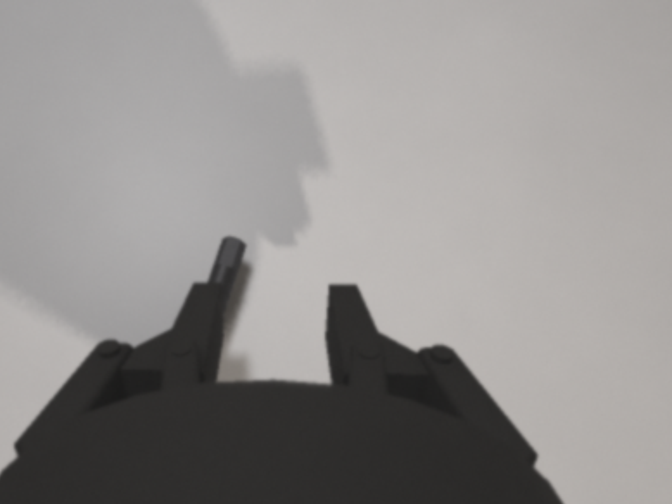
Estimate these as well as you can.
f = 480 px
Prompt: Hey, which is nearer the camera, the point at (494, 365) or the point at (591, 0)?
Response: the point at (494, 365)

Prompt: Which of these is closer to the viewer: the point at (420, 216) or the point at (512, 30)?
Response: the point at (420, 216)

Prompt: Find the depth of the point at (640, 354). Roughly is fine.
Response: 18 centimeters

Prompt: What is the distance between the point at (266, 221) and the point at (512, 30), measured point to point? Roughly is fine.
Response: 14 centimeters

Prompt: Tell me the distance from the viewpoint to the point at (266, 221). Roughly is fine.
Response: 17 centimeters

